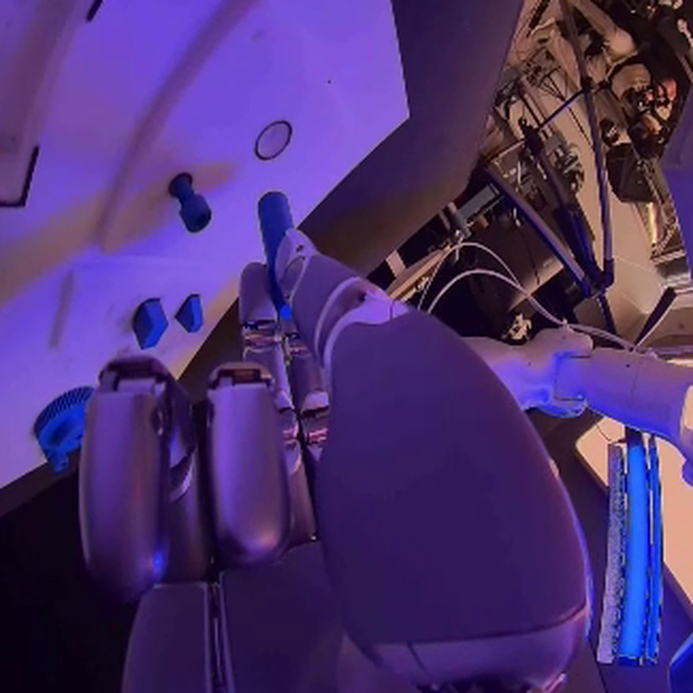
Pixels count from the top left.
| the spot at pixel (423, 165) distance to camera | 0.326 m |
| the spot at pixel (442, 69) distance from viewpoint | 0.179 m |
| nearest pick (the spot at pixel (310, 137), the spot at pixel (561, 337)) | The spot at pixel (310, 137) |
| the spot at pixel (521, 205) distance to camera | 0.518 m |
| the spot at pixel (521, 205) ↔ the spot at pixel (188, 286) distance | 0.619 m |
